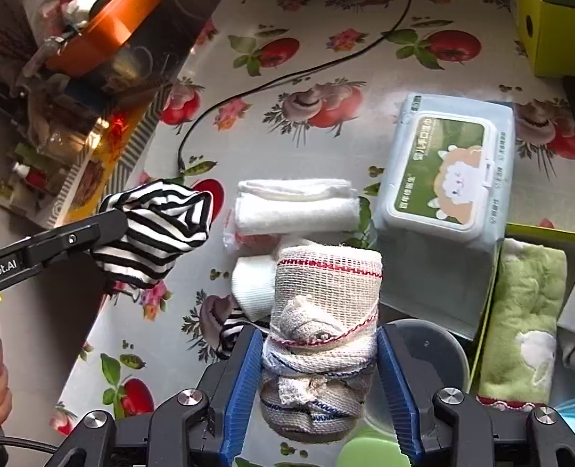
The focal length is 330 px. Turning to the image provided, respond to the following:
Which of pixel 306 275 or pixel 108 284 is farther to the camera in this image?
pixel 108 284

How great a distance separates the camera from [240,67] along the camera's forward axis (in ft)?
1.47

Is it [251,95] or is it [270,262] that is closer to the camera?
[270,262]

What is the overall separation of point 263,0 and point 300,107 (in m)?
0.28

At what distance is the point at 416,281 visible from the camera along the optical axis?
198 millimetres

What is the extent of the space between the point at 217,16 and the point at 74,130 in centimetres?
44.6

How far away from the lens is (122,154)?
0.47 meters

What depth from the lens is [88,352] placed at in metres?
0.37

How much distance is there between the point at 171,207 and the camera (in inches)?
8.27

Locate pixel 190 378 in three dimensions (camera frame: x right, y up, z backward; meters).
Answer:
(-0.101, -0.144, -0.299)

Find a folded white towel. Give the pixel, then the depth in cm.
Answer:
[294,203], 26.6 cm

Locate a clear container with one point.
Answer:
[443, 347]

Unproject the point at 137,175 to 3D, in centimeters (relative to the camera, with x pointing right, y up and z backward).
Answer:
(-24.7, 9.5, -49.2)

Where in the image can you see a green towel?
[520, 313]

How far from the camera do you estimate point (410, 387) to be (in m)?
0.08

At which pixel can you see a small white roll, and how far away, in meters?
[253,284], 0.257 meters

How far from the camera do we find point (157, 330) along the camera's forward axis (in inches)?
13.45

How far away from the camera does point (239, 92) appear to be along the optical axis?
1.407ft

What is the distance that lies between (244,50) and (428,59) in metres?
0.28
